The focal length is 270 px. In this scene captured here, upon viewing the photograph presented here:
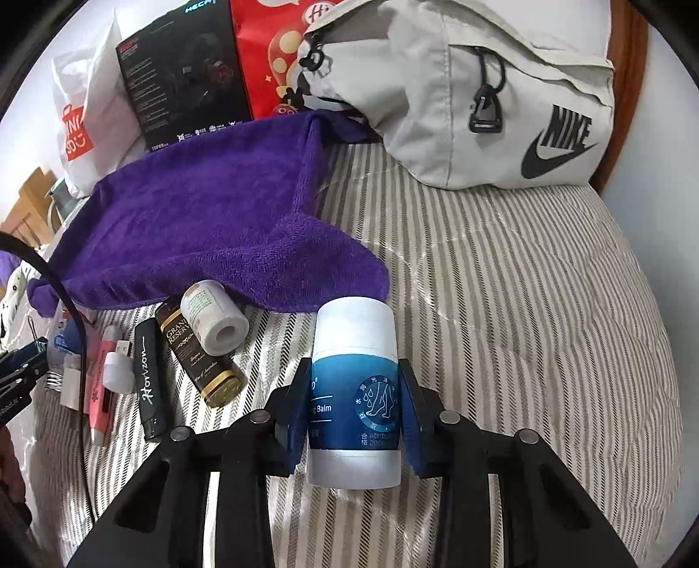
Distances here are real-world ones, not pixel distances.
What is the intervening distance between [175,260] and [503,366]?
7.52 inches

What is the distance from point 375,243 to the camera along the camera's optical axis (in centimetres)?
17.6

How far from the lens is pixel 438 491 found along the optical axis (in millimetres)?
95

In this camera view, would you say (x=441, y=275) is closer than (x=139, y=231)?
Yes

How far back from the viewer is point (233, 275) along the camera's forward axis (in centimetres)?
13.0

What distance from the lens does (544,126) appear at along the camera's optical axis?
143 mm

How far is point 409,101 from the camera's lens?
155 millimetres

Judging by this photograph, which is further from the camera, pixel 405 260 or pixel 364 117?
pixel 364 117

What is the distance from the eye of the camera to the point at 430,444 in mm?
64

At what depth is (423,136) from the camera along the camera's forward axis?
6.64 inches

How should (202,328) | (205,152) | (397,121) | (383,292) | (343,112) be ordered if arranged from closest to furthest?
(202,328), (383,292), (397,121), (343,112), (205,152)

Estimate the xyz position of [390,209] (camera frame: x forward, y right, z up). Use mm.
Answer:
(195, 27, 67)

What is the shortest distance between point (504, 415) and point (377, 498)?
7.4 centimetres

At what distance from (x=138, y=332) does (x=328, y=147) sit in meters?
0.25

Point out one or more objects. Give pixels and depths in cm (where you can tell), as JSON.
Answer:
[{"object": "brown bottle", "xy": [199, 354], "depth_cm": 12.6}, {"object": "grey Nike bag", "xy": [481, 92], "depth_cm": 12.7}, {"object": "small white cap", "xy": [118, 365]}, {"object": "white roll", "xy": [214, 317], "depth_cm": 11.7}, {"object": "black pen case", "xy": [149, 378], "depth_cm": 11.7}]

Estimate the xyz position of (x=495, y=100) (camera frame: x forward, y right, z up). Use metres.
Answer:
(0.129, 0.097, 0.136)

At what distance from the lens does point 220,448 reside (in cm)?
6.0

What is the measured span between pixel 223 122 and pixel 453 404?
0.41 metres
